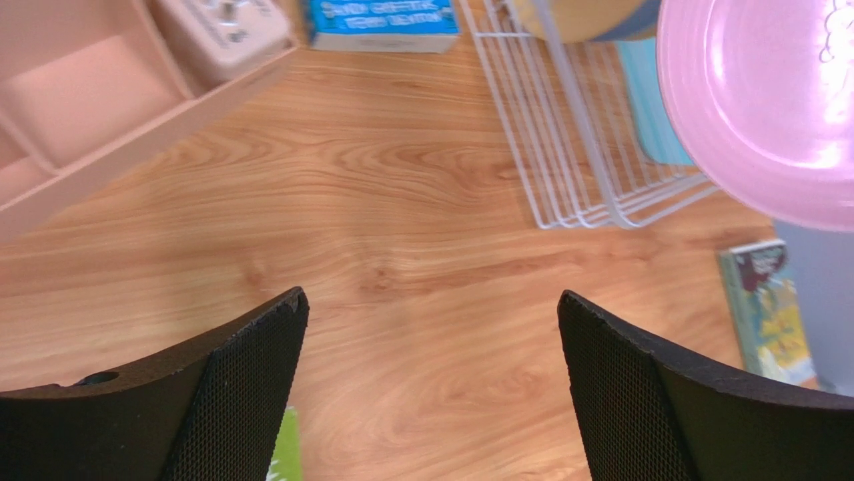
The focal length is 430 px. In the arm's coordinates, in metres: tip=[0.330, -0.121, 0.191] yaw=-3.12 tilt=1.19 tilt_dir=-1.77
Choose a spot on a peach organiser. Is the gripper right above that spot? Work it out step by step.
Peach organiser: pixel (105, 99)
Where the gripper would land: (306, 329)
Gap right in the picture ≈ -0.133 m
Gap up in the picture ≈ 0.123 m
Picture right, in the arm's axes = (cos(yaw), sin(yaw)) = (cos(-3.12), sin(-3.12)) = (-1.000, -0.022)
Picture up, in the arm's axes = (-sin(yaw), cos(yaw)) = (0.022, -1.000)
Move = gap right × picture right + gap up × picture up = -0.133 × (-1.000, -0.022) + 0.123 × (0.022, -1.000) = (0.136, -0.120) m
Target = tip + move = (0.330, -0.121) + (0.136, -0.120) = (0.466, -0.241) m
Length of the move = √(0.136² + (-0.120)²) = 0.181 m
Lined up (within 0.02 m)? 0.181 ≥ 0.02, so no
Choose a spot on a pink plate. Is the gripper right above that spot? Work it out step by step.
Pink plate: pixel (754, 54)
Where the gripper would land: (306, 329)
Gap right in the picture ≈ 0.202 m
Gap up in the picture ≈ 0.158 m
Picture right, in the arm's axes = (cos(yaw), sin(yaw)) = (cos(-3.12), sin(-3.12)) = (-1.000, -0.022)
Picture up, in the arm's axes = (-sin(yaw), cos(yaw)) = (0.022, -1.000)
Move = gap right × picture right + gap up × picture up = 0.202 × (-1.000, -0.022) + 0.158 × (0.022, -1.000) = (-0.199, -0.162) m
Target = tip + move = (0.330, -0.121) + (-0.199, -0.162) = (0.131, -0.283) m
Length of the move = √((-0.199)² + (-0.162)²) = 0.257 m
Lined up (within 0.02 m)? 0.257 ≥ 0.02, so no
